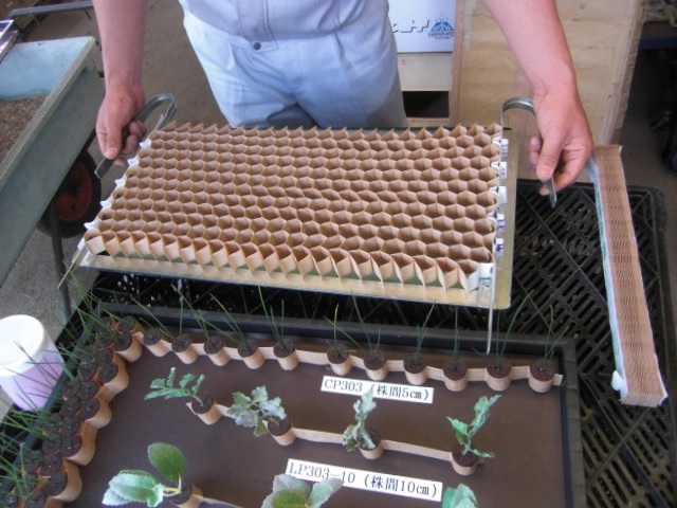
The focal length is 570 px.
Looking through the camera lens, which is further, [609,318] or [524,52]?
[524,52]

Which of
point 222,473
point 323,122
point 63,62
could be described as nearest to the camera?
point 222,473

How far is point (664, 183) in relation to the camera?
2006 millimetres

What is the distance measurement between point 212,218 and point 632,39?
1318 millimetres

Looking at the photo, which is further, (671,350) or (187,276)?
(187,276)

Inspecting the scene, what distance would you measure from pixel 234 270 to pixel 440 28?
52.7 inches

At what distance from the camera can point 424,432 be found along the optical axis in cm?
75

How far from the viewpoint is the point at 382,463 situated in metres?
0.73

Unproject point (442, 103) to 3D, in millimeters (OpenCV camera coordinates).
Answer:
(432, -625, 2361)

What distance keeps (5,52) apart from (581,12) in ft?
5.57

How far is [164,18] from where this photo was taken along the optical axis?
10.6 feet

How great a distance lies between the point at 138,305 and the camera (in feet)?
3.02

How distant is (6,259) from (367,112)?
3.15ft

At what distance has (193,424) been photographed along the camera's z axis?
811 mm

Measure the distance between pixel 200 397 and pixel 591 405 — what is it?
528 millimetres

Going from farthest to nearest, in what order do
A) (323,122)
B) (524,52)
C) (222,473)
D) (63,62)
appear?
(63,62) > (323,122) > (524,52) > (222,473)

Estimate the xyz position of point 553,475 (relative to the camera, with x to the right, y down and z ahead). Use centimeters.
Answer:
(26, 27, 69)

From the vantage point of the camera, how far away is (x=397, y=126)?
1.34 m

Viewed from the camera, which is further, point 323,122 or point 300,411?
point 323,122

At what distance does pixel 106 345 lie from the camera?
0.89m

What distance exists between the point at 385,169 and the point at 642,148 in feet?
5.23

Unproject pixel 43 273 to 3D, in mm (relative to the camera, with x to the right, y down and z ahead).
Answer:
(-1118, 74, 2162)

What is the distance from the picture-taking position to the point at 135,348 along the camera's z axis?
0.89 m
